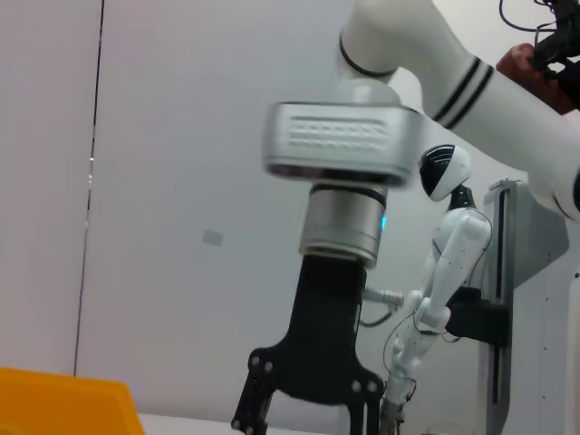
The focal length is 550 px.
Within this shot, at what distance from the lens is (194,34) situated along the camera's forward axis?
872 millimetres

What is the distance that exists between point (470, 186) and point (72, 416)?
2.286 m

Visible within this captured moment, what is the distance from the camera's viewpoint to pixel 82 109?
0.850 meters

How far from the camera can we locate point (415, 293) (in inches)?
85.60

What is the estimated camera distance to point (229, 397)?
32.25 inches

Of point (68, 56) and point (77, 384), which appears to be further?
point (68, 56)

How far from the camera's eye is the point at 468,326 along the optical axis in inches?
76.08

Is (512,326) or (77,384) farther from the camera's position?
(512,326)

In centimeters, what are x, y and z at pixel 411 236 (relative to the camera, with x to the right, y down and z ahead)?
(56.8, 7.3, 245.6)

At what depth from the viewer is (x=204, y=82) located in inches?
34.11

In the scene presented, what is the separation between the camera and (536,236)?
1.901 metres

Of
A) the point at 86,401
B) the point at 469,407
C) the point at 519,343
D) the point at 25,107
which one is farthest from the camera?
the point at 469,407

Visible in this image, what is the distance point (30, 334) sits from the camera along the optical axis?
748mm

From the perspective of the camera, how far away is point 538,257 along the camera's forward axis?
1894 millimetres

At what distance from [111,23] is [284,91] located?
0.978 feet

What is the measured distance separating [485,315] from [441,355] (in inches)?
21.52

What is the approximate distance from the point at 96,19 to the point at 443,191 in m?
1.465

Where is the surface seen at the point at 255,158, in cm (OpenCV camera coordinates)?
(-4.5, -9.5, 85.0)

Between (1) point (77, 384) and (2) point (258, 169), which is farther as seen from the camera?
(2) point (258, 169)

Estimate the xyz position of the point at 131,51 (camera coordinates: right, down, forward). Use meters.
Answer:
(-0.240, -0.267, 0.879)

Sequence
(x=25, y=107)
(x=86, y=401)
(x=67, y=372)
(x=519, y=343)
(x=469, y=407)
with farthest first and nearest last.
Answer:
(x=469, y=407), (x=519, y=343), (x=67, y=372), (x=25, y=107), (x=86, y=401)

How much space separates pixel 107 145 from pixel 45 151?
0.403 feet

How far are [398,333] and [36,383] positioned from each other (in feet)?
5.387
